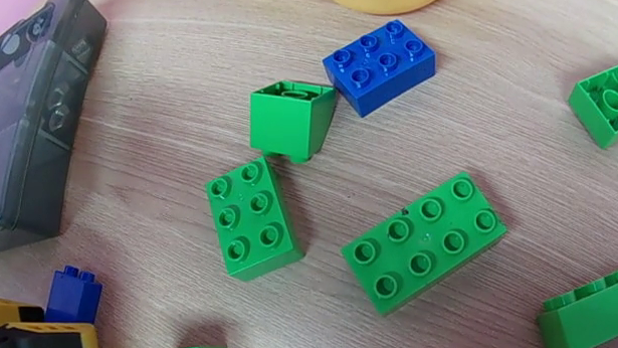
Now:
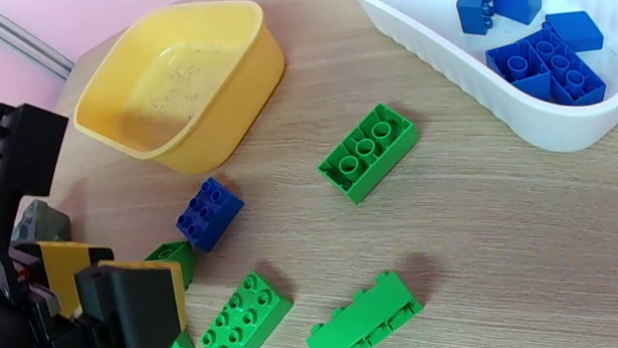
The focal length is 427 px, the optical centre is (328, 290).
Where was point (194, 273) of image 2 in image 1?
[327, 139]
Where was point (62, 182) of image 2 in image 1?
out of view
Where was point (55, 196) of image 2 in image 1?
[90, 0]
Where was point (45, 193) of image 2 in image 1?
moved
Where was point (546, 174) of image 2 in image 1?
out of view
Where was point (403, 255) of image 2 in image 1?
out of view
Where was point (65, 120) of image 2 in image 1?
moved
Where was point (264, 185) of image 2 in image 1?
[470, 65]
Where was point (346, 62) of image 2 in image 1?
out of view
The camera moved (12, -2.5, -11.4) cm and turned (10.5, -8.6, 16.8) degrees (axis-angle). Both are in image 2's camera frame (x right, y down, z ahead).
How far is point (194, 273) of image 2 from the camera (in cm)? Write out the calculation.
Match in image 1: (327, 139)
Lens distortion: too large to triangulate
Depth ≈ 32.5 cm
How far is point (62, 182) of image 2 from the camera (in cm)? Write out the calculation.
Match in image 1: out of view, so can't triangulate
Depth ≈ 46.5 cm
